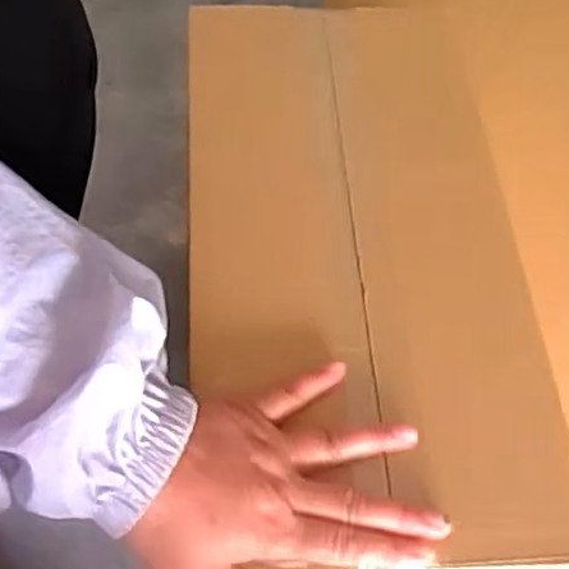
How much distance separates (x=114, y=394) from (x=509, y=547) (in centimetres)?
22.4

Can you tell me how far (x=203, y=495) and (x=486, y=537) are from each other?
0.15 meters

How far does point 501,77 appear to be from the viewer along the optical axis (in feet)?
2.48

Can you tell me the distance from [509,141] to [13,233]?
576mm

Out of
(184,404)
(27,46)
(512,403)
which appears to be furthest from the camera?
(27,46)

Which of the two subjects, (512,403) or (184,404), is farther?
(512,403)

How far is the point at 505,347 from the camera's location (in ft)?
1.62

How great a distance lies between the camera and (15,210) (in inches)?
13.95

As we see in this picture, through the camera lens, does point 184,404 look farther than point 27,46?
No

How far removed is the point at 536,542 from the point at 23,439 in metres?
0.27

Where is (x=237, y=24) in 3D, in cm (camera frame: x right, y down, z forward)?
(-3.8, -20.8, 60.1)

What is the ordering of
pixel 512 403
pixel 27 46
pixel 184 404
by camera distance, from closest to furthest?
pixel 184 404, pixel 512 403, pixel 27 46

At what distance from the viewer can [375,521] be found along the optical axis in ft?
1.31

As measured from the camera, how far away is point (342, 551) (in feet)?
1.28

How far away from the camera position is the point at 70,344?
0.36 meters

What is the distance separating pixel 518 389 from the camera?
471 mm

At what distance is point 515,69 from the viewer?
0.74 metres

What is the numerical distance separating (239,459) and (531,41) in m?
0.52

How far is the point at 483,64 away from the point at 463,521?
49.2cm

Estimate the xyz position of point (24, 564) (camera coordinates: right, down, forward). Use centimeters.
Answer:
(-25.0, 26.7, 74.8)

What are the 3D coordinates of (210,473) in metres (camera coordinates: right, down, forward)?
(-0.036, 0.091, 0.378)

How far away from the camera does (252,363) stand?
0.47 metres
